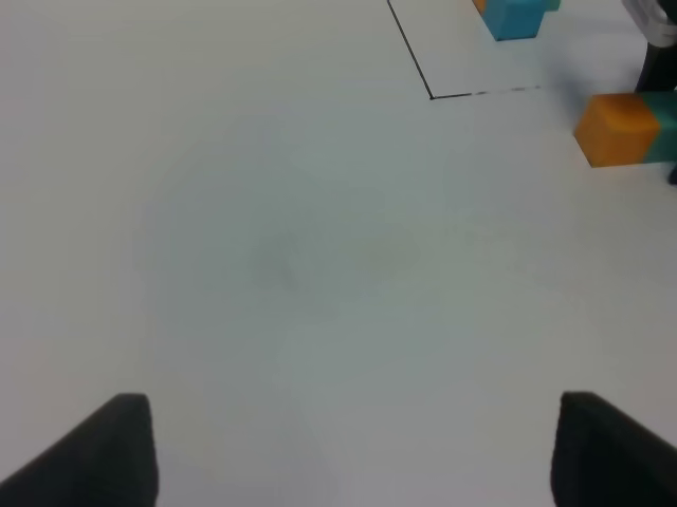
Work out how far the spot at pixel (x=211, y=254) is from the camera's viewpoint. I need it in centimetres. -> 42.5
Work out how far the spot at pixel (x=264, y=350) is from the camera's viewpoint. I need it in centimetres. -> 38.5
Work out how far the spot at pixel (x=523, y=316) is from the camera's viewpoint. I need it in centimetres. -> 41.1
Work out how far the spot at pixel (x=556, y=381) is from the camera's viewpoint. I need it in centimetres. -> 38.5
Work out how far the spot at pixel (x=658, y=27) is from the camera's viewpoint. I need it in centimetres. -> 41.1
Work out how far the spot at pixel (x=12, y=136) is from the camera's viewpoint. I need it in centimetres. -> 47.8
